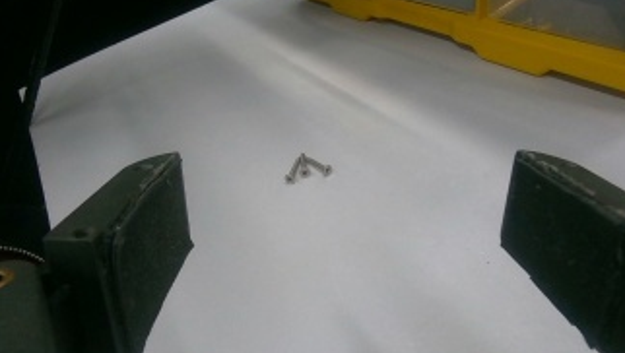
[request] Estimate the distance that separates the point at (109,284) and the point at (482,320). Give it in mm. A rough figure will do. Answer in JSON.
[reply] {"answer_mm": 159}
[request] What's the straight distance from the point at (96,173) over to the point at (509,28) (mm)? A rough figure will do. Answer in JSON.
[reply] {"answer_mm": 335}
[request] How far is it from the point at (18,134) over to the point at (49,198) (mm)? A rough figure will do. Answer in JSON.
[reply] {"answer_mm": 169}
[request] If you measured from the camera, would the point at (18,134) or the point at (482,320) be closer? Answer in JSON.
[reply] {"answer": "point at (482,320)"}
